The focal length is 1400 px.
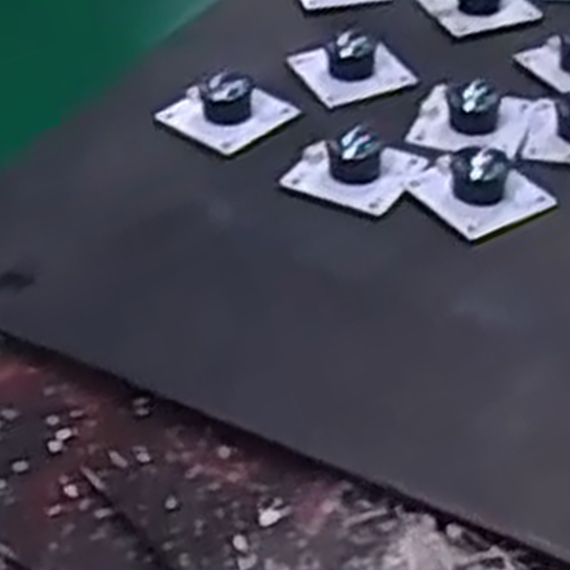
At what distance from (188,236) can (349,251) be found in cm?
5.9

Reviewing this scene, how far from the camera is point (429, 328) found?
1.545 feet

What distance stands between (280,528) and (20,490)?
0.268 feet

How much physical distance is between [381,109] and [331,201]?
0.07 metres

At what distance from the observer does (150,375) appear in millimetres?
467

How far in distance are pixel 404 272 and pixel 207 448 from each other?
10.1 cm

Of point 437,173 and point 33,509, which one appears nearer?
point 33,509

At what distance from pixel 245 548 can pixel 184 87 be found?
252 mm

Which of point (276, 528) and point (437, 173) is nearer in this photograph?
point (276, 528)

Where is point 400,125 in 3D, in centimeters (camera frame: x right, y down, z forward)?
(4.7, -6.5, 57.0)

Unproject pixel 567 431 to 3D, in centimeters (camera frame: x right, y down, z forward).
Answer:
(8.7, 4.5, 43.2)

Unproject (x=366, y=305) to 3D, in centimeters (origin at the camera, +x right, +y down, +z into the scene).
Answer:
(2.8, 0.7, 48.2)

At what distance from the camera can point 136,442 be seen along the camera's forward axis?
0.45 metres

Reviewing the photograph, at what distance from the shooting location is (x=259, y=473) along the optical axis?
0.43 meters

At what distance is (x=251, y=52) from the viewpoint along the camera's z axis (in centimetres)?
61.7

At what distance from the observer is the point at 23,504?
1.397 feet

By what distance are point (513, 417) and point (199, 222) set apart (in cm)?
14.7

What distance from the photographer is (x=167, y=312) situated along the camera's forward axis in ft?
1.60

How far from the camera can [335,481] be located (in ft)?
1.41

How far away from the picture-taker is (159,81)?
0.61 meters
